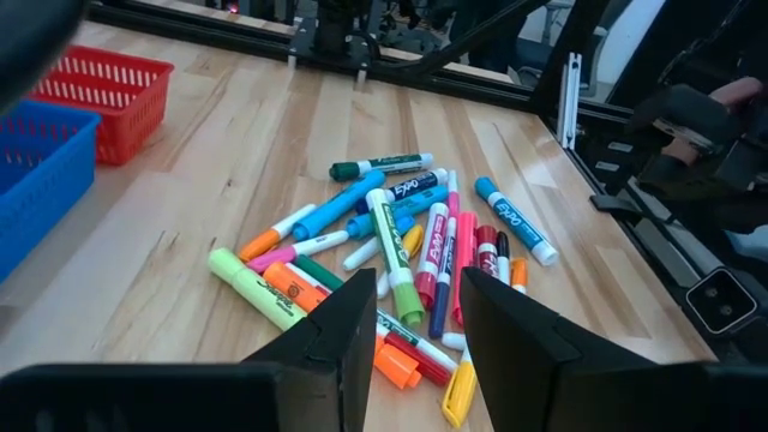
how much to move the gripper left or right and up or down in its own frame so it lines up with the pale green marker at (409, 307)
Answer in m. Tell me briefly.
Move the gripper 0.005m right and 0.088m down.

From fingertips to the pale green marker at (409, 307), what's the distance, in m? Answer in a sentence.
The distance separating the pale green marker at (409, 307) from the fingertips is 0.155m.

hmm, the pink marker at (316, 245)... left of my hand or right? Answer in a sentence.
The pink marker at (316, 245) is positioned to the gripper's left.

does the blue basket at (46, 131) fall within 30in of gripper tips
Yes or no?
Yes.

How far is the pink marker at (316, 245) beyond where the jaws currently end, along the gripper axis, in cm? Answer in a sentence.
Depth-wise, along the approach, the pink marker at (316, 245) lies in front of the fingers by 17.9cm.

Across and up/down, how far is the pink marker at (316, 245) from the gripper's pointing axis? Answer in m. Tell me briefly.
Move the gripper 0.065m left and 0.066m down.

